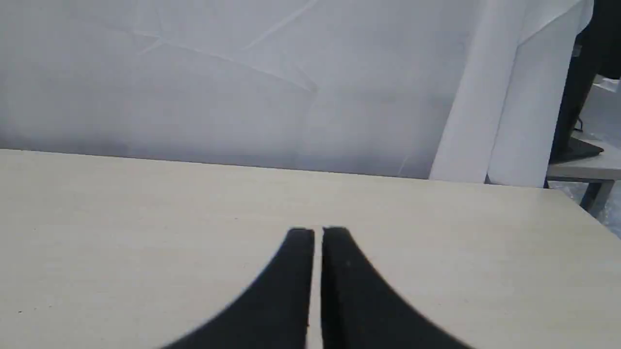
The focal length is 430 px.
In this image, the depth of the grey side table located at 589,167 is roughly 89.3 cm.
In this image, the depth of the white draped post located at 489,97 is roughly 70.9 cm.
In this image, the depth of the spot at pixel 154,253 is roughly 47.5 cm.
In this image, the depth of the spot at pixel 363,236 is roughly 56.0 cm.
